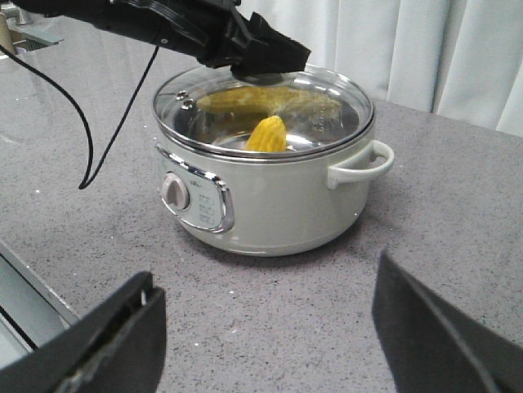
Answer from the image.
Operator: How far into the scene is the round knob, counting from the camera in millimetres? Format: JSON
Robot: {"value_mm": 406}
Operator: Can the hand, opened 130mm, get around the pot? Format: JSON
Robot: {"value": false}
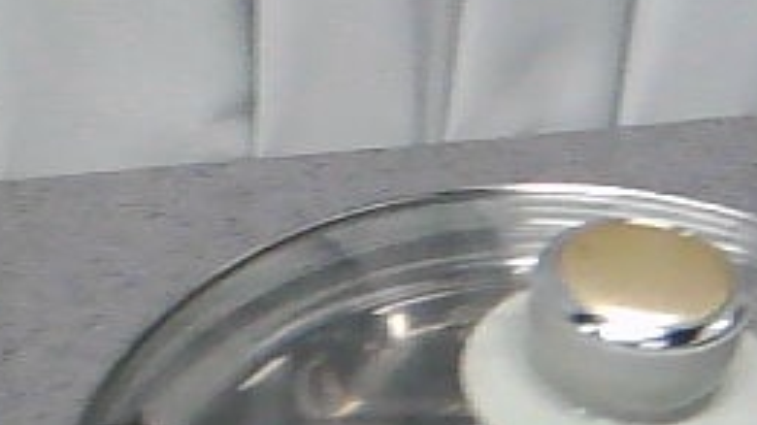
Operator: How far into the scene is the round knob, counting from the camera in millimetres? Format: JSON
Robot: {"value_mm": 286}
Operator: Can the hand, opened 90mm, get around the round knob? Format: JSON
Robot: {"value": true}
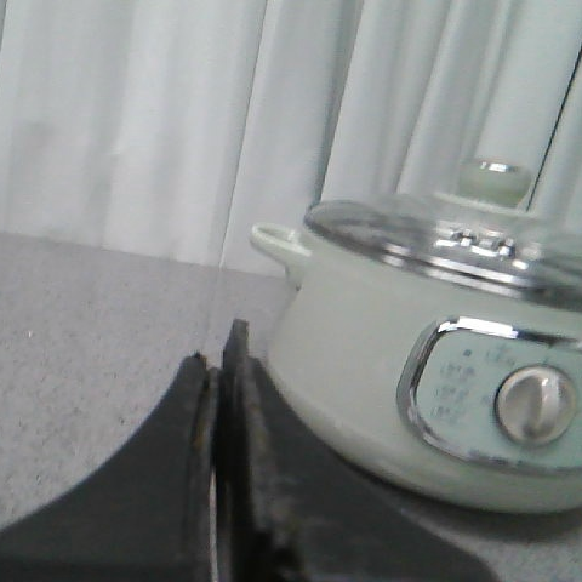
Operator: How far into the scene is the pot, counting from the camera in millimetres? Format: JSON
Robot: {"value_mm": 313}
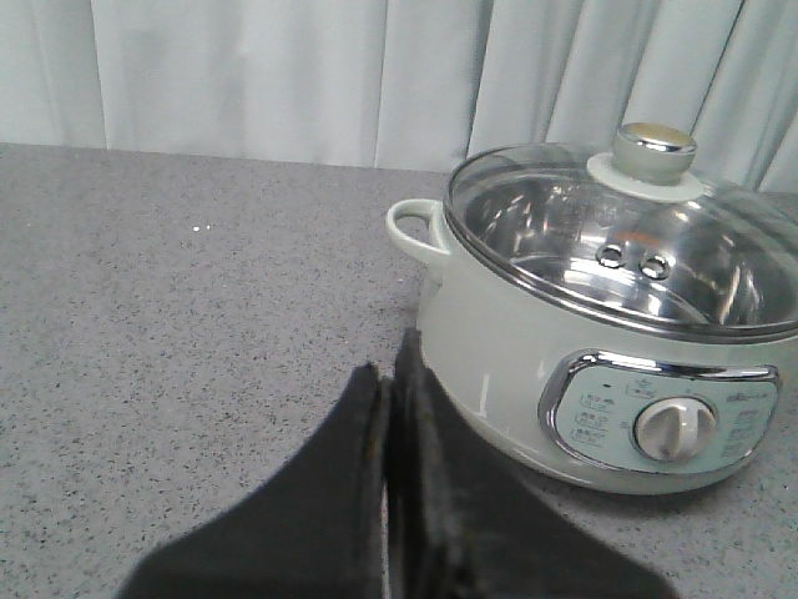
Operator: How far into the scene is the pot, counting from the camera in millimetres? Format: JSON
Robot: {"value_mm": 300}
